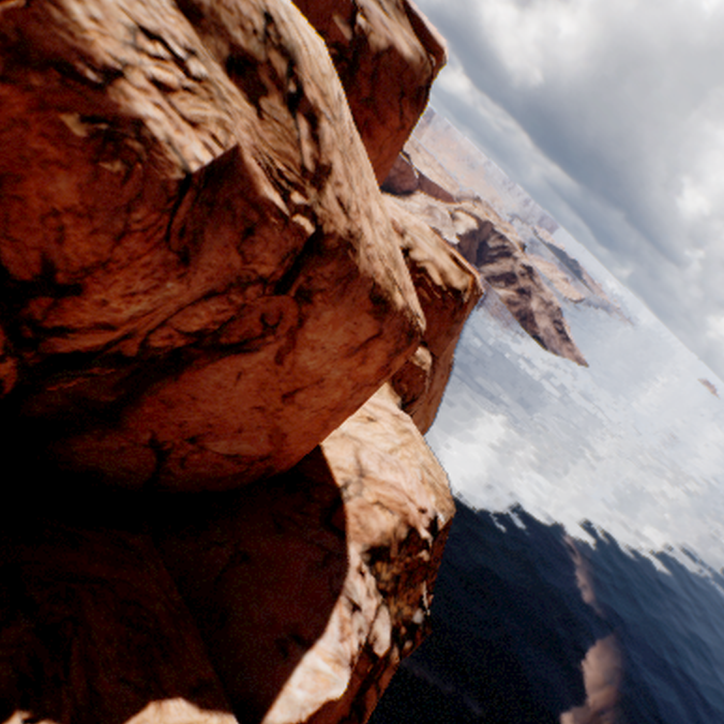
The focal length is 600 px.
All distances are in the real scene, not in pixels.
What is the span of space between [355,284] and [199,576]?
32.4ft

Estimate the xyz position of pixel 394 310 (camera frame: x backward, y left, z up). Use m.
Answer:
(-18.61, -1.05, 1.47)

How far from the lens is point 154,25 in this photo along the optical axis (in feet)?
36.4

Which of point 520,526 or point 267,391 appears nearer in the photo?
point 267,391

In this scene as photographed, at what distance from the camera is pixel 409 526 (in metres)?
22.4

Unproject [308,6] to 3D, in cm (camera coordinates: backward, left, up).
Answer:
(-1829, 144, 984)

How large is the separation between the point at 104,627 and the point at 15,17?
10329 mm

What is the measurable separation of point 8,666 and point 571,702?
49308mm

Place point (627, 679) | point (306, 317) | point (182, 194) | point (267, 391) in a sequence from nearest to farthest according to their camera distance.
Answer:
point (182, 194) → point (306, 317) → point (267, 391) → point (627, 679)

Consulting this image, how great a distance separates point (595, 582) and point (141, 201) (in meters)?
68.7

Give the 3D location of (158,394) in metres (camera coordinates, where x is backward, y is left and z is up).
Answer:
(-15.46, 5.12, -0.92)

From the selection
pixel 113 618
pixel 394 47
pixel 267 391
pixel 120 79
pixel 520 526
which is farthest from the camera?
pixel 520 526

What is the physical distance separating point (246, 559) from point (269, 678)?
147 inches

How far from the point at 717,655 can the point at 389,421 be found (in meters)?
72.5

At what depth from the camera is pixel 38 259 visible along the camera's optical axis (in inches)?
392

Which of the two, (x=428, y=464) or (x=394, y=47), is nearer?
(x=394, y=47)

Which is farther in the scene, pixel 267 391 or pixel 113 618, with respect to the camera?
pixel 267 391

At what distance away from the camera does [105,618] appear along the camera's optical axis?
1186 centimetres

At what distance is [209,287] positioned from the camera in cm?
1247

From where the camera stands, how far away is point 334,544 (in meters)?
20.5

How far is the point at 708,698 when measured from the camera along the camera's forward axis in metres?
61.4

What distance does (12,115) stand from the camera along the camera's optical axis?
8.96 meters

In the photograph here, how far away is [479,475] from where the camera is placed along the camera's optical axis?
6655 centimetres
